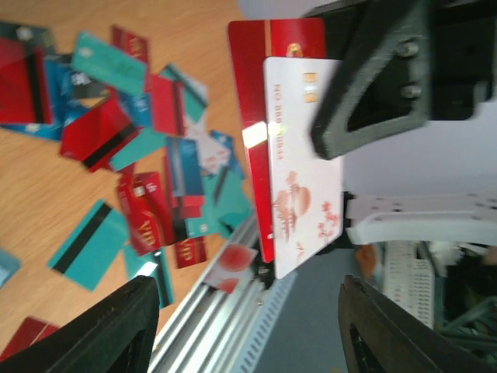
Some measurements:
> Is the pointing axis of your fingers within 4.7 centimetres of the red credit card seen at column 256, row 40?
No
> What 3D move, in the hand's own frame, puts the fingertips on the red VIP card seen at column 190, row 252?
Left by 8.0 centimetres, down by 19.1 centimetres, forward by 25.7 centimetres
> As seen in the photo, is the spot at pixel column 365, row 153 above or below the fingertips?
Above
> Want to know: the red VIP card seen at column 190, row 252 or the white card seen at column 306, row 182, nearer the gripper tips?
The white card
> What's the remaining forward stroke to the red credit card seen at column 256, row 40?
3.3 centimetres
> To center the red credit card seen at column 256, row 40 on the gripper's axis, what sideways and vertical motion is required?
Right by 0.2 centimetres, up by 7.1 centimetres
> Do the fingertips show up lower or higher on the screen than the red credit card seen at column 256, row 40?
Lower
